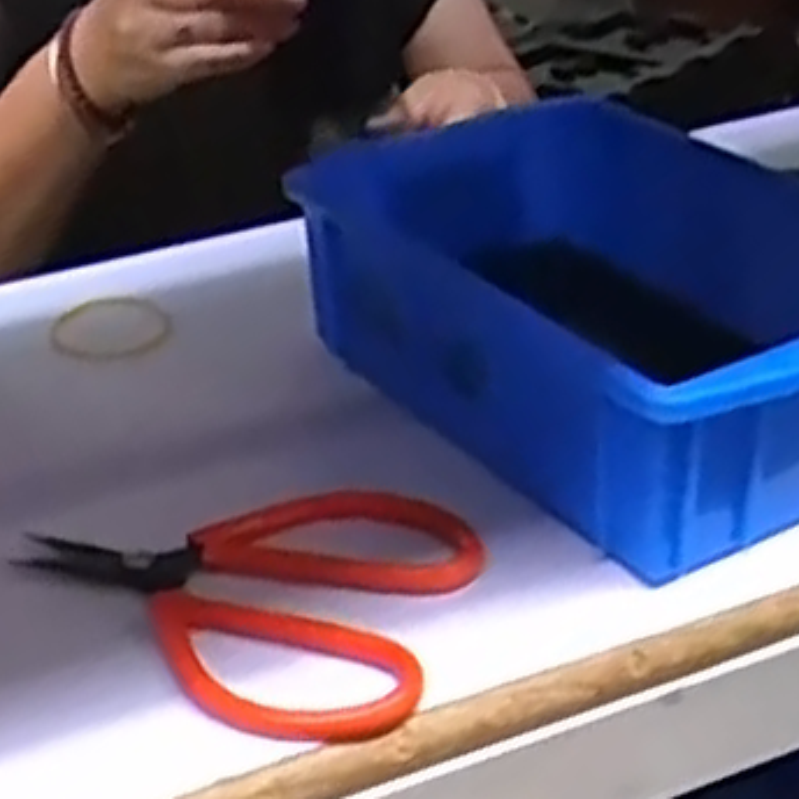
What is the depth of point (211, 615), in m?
0.417
